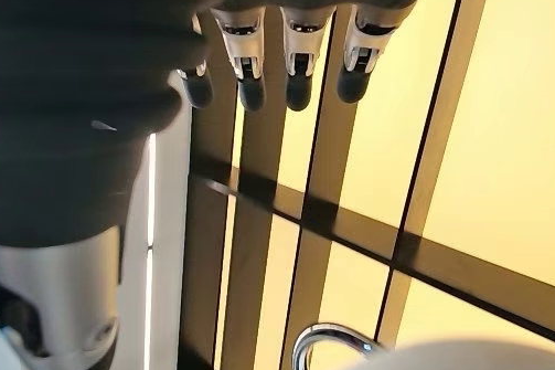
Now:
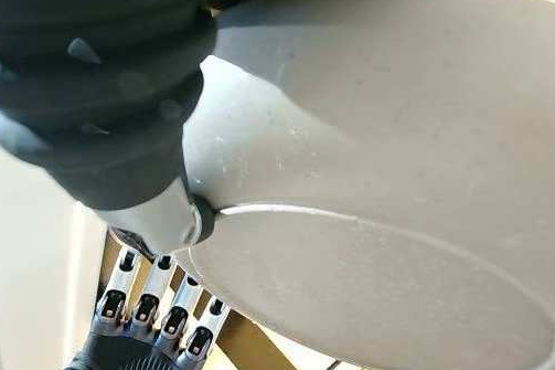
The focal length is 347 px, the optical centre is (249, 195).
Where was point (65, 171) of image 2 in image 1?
on the gripper
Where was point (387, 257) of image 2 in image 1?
out of view
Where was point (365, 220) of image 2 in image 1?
out of view
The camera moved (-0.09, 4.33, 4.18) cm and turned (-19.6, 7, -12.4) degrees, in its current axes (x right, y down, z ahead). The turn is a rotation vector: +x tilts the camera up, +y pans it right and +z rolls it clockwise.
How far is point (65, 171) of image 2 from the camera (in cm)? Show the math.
In image 1: it moves with the camera, so can't triangulate
Depth by eye ≈ 7.0 cm
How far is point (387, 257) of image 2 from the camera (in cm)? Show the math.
In image 1: out of view, so can't triangulate
Depth by eye ≈ 9.8 cm
